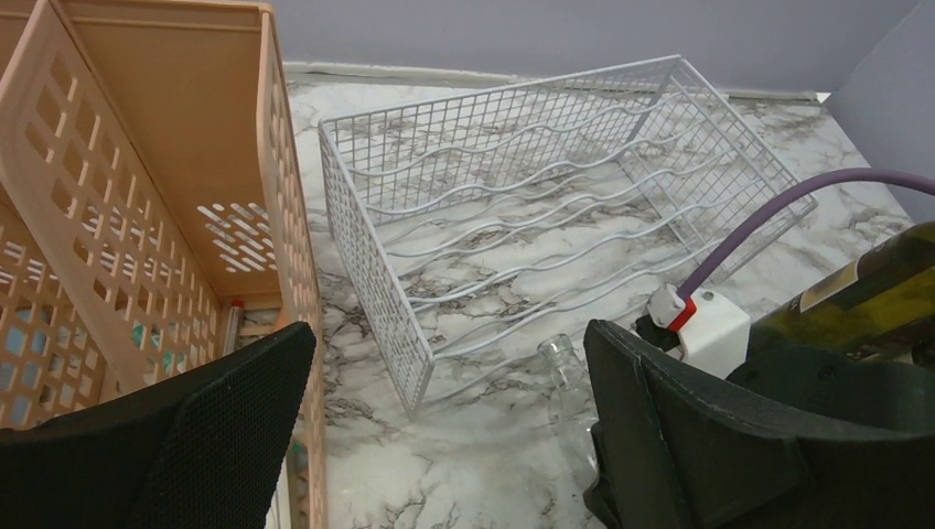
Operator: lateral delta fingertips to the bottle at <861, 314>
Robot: Right by 316 millimeters
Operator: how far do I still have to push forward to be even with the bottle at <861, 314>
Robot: About 129 millimeters
